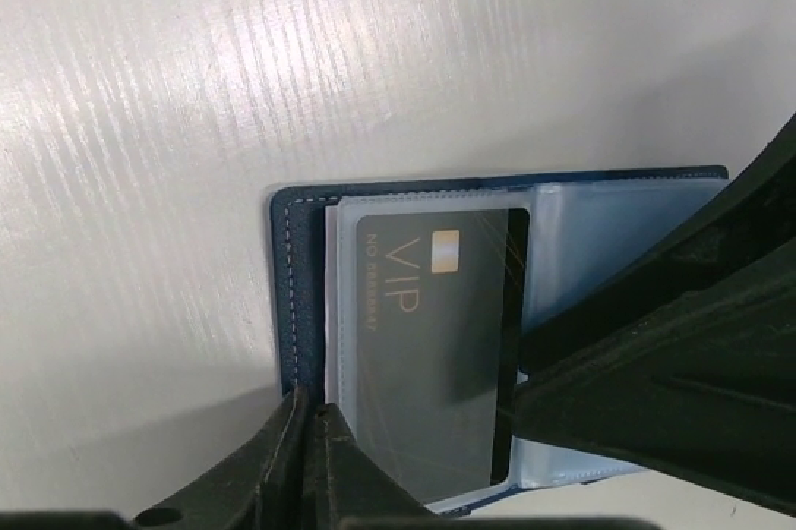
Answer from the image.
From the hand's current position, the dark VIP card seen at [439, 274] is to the right.
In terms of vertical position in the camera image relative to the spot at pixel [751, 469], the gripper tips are further up.
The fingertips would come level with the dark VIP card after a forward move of 31 mm.
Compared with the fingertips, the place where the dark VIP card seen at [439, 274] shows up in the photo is higher.
